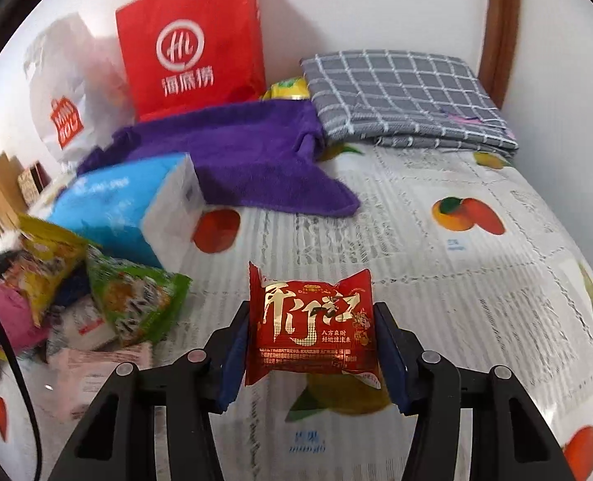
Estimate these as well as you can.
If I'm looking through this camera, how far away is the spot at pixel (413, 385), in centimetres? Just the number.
6.1
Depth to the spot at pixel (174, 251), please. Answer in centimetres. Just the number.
17.2
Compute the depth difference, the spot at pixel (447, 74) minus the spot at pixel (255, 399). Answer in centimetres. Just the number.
22.0
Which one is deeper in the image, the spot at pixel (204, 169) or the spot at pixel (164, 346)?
spot at pixel (204, 169)
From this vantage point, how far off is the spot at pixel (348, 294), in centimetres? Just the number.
10.2
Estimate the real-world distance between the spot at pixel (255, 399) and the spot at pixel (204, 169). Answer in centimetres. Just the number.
18.0
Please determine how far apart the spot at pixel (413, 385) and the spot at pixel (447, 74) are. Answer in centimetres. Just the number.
50.2
